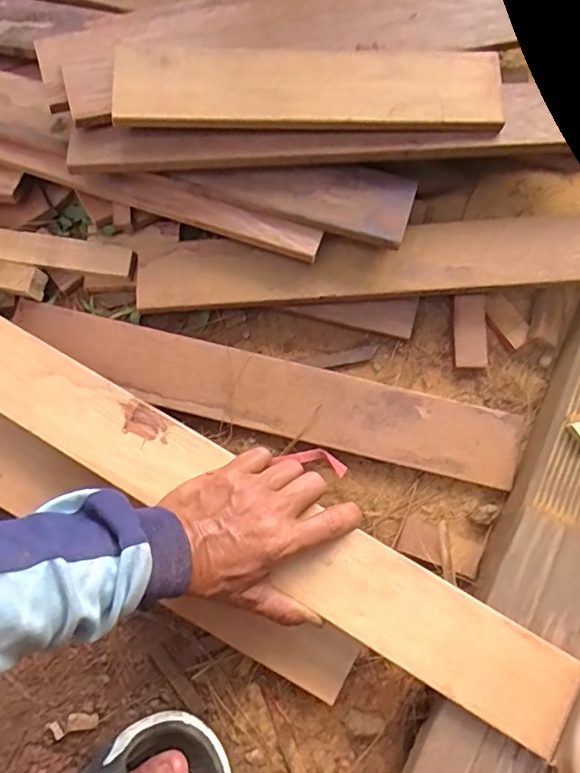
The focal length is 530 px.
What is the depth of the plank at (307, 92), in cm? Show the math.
Endpoints: (113, 85), (502, 95)
True span: about 30.6 cm
Span in pixels = sqrt((502 - 113)^2 + (95 - 85)^2) = 389 px
Distance = focal length * true span / span in pixels = 530 * 30.6 / 389 = 41.7 cm
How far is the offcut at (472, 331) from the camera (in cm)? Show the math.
Endpoints: (468, 294), (471, 368)
True span: about 6.5 cm
Span in pixels = sqrt((471 - 468)^2 + (368 - 294)^2) = 74 px
Distance = focal length * true span / span in pixels = 530 * 6.5 / 74 = 46.6 cm
